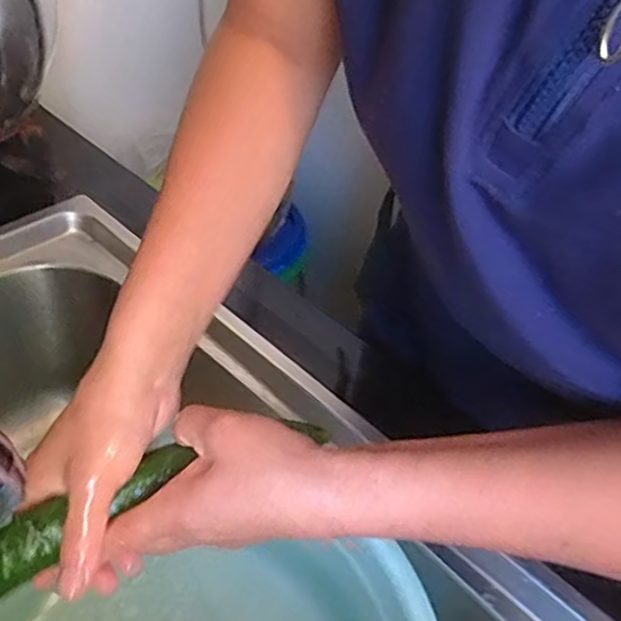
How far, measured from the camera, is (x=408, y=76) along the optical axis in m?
0.253

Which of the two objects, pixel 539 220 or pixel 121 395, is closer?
pixel 539 220

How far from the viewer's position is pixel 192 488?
0.307 metres

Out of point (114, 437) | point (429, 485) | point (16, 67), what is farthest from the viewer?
point (16, 67)

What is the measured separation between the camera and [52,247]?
0.595 metres

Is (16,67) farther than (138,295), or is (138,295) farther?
(16,67)

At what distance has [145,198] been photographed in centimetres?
67.4

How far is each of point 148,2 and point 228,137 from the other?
655 millimetres

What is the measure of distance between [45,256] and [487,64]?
1.570 ft

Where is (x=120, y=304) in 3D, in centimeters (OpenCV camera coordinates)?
(-10.3, -0.3, 34.1)

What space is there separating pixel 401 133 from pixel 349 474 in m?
0.149

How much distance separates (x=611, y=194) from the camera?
0.214 meters

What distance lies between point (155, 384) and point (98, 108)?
68.1 centimetres

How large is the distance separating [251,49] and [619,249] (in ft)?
0.724

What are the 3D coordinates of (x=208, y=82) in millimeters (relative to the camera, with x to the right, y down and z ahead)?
(-59, -128, 363)

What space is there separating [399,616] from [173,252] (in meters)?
0.271

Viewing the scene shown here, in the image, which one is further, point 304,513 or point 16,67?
point 16,67

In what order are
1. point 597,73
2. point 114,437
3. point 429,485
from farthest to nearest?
1. point 114,437
2. point 429,485
3. point 597,73

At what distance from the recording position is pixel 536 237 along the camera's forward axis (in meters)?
0.248

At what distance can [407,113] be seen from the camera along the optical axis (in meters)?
0.262

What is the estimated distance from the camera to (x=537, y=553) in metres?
0.279

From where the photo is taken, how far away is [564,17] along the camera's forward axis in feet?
0.666

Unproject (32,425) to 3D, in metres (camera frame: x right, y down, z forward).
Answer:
(-0.282, 0.116, 0.633)
